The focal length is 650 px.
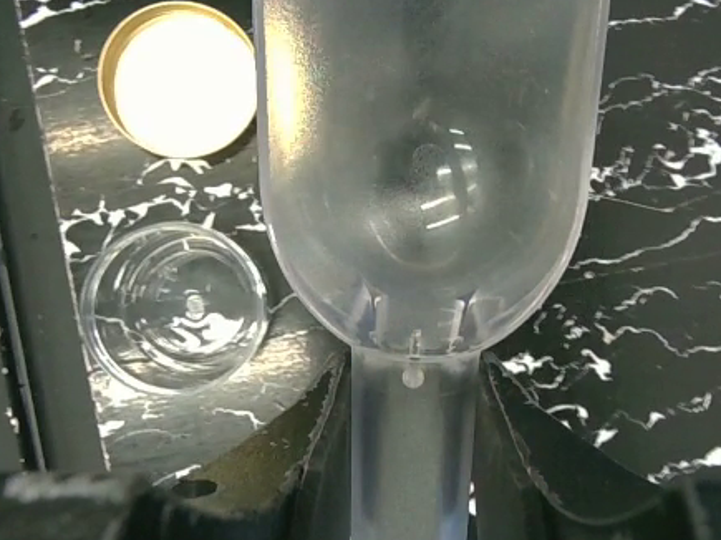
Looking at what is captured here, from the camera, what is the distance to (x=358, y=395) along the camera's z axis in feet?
0.41

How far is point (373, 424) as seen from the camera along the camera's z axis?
0.405ft

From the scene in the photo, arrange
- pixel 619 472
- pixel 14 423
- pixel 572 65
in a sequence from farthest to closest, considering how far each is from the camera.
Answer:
pixel 14 423, pixel 572 65, pixel 619 472

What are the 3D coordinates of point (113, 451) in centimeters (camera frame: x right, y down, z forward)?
(-13.5, 10.0, 36.9)

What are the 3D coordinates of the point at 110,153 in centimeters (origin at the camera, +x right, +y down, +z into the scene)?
(-13.7, -6.4, 37.3)

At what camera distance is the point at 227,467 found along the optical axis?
0.09 meters

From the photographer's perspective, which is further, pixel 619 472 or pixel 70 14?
pixel 70 14

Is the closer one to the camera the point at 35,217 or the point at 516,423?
the point at 516,423

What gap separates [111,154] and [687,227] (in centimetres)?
34.1

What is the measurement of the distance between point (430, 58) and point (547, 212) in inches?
1.37

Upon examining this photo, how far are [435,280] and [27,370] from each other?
1.070 ft

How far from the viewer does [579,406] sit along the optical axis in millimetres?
379

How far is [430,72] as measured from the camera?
0.11 metres

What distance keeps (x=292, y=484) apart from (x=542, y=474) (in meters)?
0.03

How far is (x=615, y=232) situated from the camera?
0.38 meters

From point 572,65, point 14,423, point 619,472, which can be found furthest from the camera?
point 14,423

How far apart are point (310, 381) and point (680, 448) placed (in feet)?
0.75

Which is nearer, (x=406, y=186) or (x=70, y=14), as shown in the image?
(x=406, y=186)

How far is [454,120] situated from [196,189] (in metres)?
0.28

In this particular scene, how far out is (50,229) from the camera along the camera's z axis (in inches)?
14.78

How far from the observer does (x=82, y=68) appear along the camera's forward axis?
37.4 cm

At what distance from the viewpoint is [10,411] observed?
36.6 cm

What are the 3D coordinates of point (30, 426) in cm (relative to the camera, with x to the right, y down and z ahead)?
(-18.0, 8.6, 37.1)
